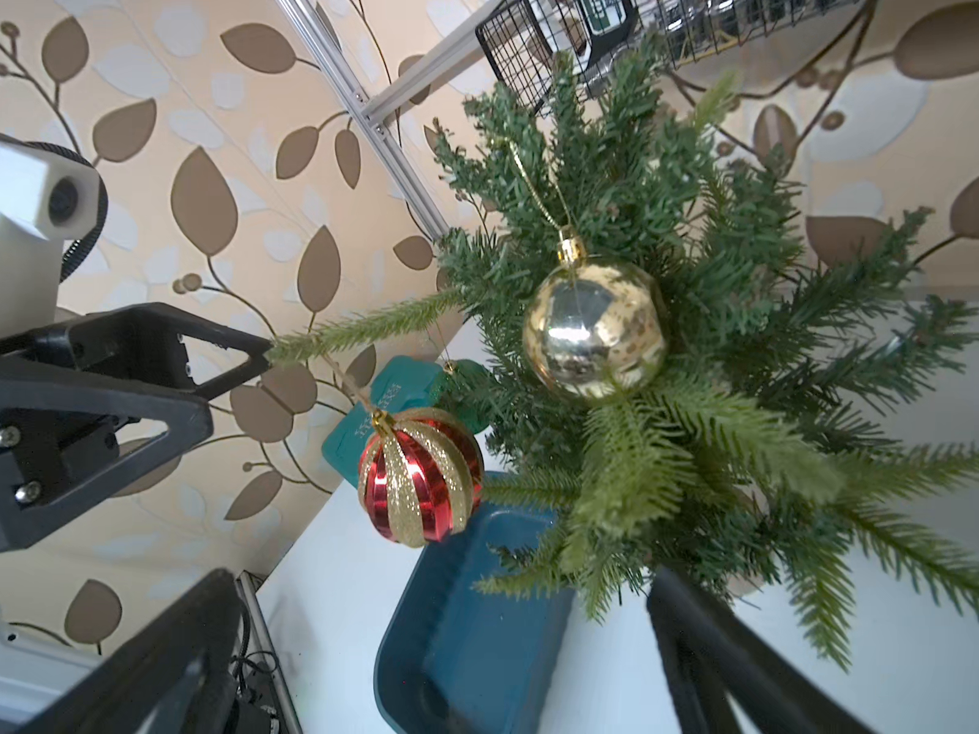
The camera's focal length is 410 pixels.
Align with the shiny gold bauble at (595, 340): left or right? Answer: right
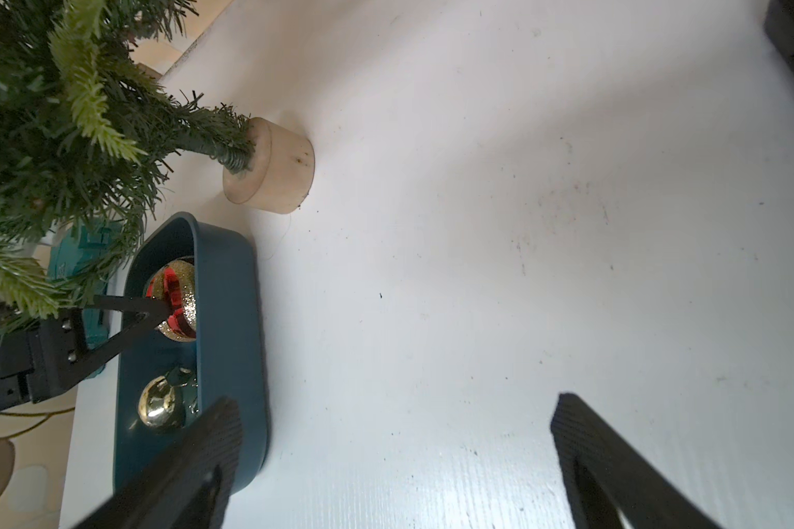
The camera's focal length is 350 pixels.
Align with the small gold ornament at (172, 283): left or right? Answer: left
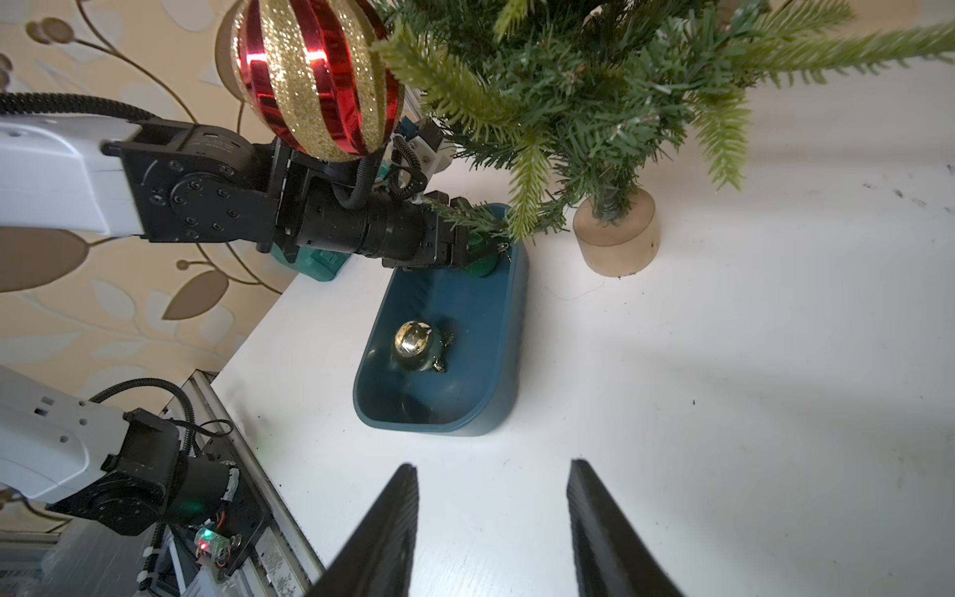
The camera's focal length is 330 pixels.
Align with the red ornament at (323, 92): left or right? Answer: left
